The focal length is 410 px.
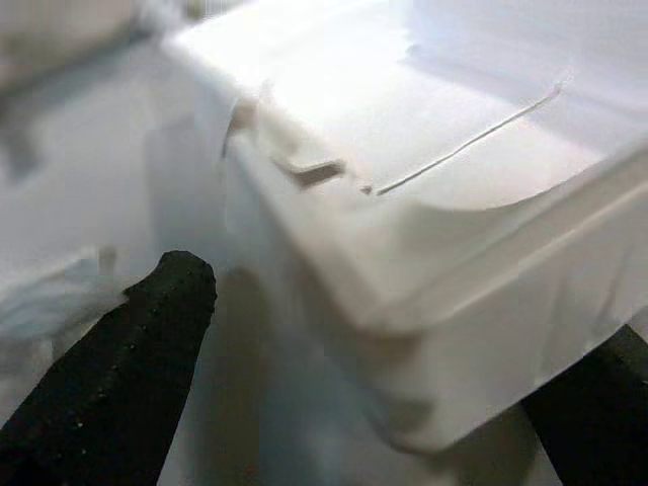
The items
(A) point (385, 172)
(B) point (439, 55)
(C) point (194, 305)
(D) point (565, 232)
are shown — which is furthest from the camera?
(B) point (439, 55)

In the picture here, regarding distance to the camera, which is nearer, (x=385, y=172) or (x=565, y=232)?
(x=565, y=232)

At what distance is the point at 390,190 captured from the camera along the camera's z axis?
0.116m

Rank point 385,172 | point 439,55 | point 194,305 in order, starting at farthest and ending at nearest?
point 439,55 > point 385,172 > point 194,305

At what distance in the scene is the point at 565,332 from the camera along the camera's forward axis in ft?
0.204

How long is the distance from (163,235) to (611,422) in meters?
0.112

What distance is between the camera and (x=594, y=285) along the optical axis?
0.201 ft

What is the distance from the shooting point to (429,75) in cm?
16.0

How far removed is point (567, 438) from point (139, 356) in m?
0.070

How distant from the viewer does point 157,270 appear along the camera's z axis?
3.17 inches

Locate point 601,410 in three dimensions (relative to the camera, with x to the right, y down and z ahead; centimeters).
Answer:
(4.2, 2.6, 6.2)

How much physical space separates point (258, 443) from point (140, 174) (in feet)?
0.333

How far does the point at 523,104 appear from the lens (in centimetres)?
13.6

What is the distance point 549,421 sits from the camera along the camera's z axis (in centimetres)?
6.6

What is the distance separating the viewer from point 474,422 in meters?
0.062

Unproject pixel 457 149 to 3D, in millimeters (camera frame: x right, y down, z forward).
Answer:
(43, -28, 130)

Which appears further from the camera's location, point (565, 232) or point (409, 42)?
point (409, 42)

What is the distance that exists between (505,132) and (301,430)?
0.347 ft

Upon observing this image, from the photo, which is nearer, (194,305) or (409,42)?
(194,305)

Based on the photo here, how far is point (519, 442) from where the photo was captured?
0.074m

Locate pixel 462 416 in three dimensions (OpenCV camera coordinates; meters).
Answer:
(0.021, 0.027, 0.061)
